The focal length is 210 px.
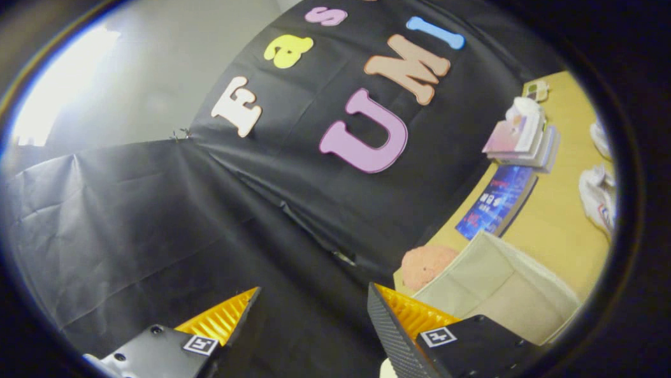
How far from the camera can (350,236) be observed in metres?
0.905

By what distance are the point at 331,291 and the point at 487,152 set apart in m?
0.797

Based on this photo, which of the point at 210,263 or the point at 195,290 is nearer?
the point at 195,290

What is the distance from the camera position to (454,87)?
2.282ft

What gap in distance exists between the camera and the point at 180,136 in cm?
97.4

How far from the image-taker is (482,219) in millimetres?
465

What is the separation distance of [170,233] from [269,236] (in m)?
0.380

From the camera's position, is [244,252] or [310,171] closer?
[244,252]

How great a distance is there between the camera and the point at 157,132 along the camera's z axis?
87.1cm

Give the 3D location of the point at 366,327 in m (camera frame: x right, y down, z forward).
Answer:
(0.128, 0.570, 0.598)

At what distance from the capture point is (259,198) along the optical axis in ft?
2.980

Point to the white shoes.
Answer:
(599, 197)

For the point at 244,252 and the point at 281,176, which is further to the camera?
the point at 281,176

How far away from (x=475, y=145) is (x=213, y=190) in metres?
1.140

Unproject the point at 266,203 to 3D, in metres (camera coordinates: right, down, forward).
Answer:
(-0.312, 0.069, 0.904)

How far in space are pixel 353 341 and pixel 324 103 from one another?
105.2 centimetres

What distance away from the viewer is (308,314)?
552mm

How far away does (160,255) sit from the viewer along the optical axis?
432 mm

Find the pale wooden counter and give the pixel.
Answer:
[554,219]

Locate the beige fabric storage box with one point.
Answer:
(502, 283)
